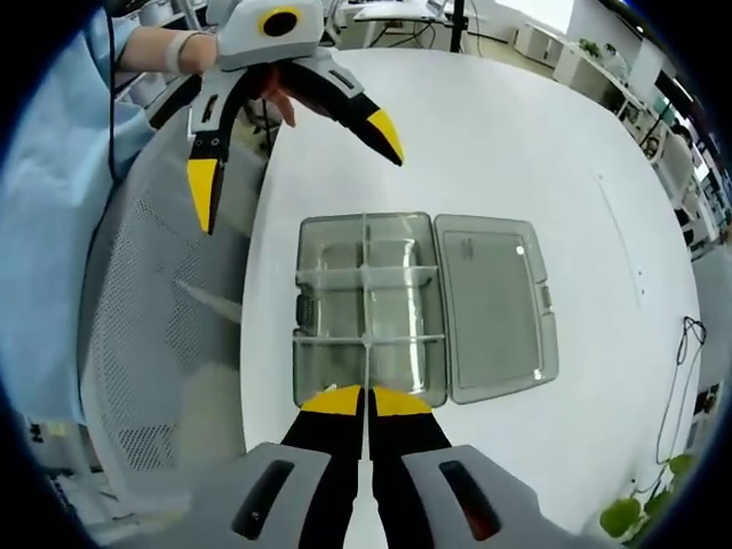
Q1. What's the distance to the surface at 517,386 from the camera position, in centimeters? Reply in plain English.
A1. The distance from the camera to the surface at 517,386 is 16.3 cm.

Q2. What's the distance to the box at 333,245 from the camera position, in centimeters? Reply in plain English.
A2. The distance from the camera to the box at 333,245 is 24.6 cm.

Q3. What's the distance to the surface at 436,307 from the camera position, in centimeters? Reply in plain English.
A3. The distance from the camera to the surface at 436,307 is 19.6 cm.

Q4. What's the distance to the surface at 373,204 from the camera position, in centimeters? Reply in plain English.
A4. The distance from the camera to the surface at 373,204 is 26.0 cm.

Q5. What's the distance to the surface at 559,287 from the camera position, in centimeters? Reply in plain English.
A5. The distance from the camera to the surface at 559,287 is 21.5 cm.

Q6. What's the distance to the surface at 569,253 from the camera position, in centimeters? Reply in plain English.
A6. The distance from the camera to the surface at 569,253 is 22.7 cm.

